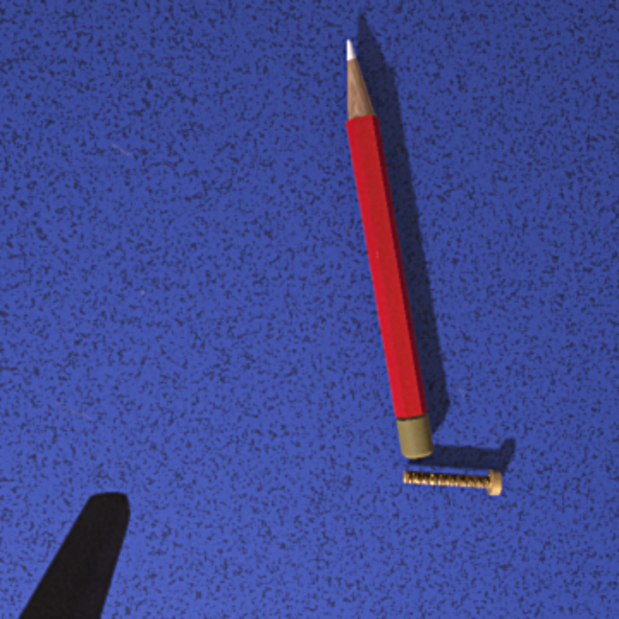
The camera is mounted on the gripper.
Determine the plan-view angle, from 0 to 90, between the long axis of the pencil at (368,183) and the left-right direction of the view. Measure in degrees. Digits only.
80
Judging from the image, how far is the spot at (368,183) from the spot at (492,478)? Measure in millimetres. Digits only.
97
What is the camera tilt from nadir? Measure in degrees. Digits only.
2
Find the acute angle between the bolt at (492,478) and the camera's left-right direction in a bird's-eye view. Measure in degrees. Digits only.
5
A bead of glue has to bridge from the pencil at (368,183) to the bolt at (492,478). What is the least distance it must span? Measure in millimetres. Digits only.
4
